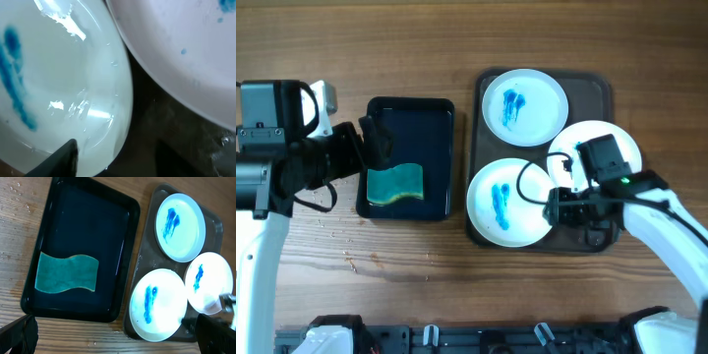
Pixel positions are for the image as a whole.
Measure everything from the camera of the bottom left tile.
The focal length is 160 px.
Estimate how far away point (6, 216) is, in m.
0.280
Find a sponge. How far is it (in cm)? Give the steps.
Pixel: (67, 273)
Edges: (37, 272), (96, 275)
Span in pixels = √((96 − 37)² + (275 − 272)²) = 59 px
True span ≈ 10.9 cm
Distance = focal length × true span ÷ span in pixels = 160 × 10.9 ÷ 59 = 29.6 cm
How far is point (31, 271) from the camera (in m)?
0.281
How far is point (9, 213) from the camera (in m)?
0.282
